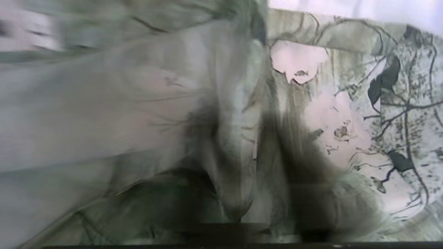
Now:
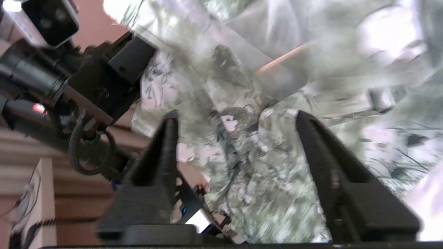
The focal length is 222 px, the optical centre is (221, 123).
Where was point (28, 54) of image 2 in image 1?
out of view
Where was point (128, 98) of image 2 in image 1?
out of view
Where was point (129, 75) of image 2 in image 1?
out of view
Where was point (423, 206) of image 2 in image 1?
out of view
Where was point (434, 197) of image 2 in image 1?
out of view
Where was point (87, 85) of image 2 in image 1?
out of view
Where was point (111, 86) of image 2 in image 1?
out of view
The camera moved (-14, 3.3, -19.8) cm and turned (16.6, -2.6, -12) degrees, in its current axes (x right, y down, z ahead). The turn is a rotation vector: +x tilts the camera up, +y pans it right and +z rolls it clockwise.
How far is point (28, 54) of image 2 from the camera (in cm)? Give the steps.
Same point in image 1: out of view, so can't triangulate
Estimated depth ~ 22.9 cm
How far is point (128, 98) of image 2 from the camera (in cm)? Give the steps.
Same point in image 1: out of view, so can't triangulate
Estimated depth ~ 22.0 cm
